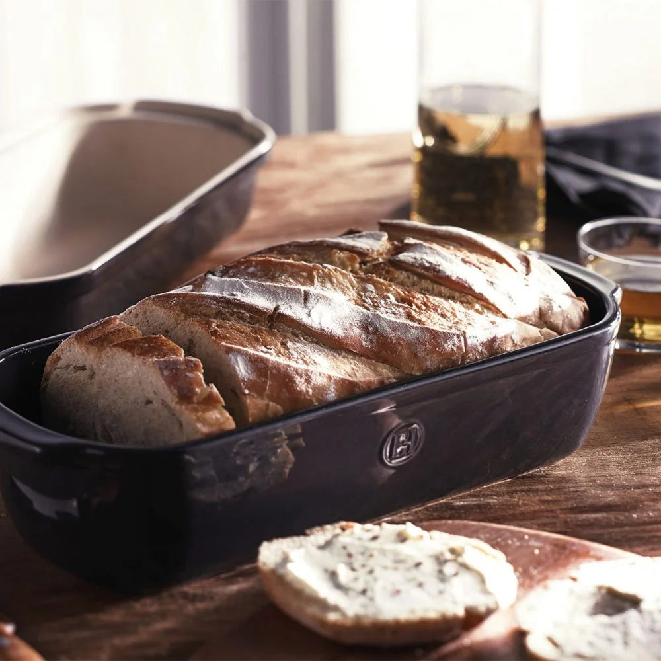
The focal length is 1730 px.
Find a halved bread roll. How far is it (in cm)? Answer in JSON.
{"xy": [386, 582], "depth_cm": 67.7}
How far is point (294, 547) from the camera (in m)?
0.697
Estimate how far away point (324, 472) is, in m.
0.707
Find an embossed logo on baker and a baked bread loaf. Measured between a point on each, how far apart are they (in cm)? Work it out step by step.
Embossed logo on baker: pixel (402, 444), depth: about 72.7 cm
Baked bread loaf: pixel (332, 324), depth: about 74.7 cm
Difference across the image: about 5.8 cm
Depth difference = 74.7 - 72.7 = 2.0 cm
Total distance = sqrt(difference across the image^2 + depth difference^2) = sqrt(5.8^2 + 2.0^2) = 6.1 cm
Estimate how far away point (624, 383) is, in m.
0.920
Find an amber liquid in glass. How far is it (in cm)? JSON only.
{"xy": [480, 163], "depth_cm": 107.2}
